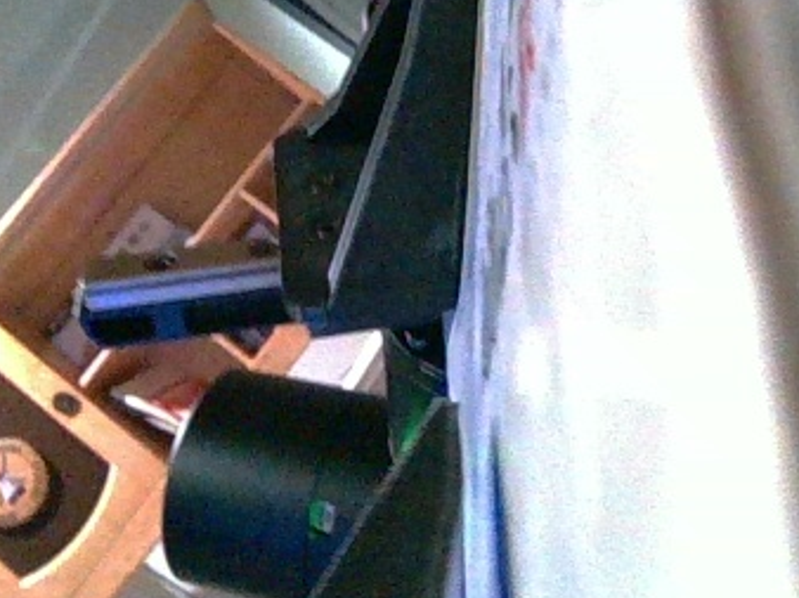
Question: Give the horizontal offset in the image from the fingertips to the pale-covered book at (759,261). Use mm.
Answer: My estimate is 14 mm to the right.

Question: please estimate depth for the pale-covered book at (759,261)
Use mm.
Answer: The camera is 63 mm from the pale-covered book at (759,261).

